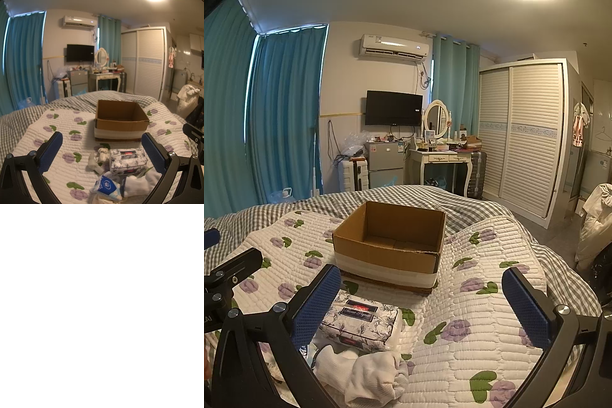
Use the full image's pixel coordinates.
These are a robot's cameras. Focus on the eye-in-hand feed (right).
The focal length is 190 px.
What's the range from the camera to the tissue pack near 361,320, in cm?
23.9 cm.
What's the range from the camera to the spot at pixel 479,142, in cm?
239.5 cm.
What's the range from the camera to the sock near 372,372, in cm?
14.4 cm.
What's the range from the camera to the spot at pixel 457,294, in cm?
30.6 cm.
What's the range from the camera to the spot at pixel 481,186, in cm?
265.2 cm.
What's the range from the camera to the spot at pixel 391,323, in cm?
24.6 cm.
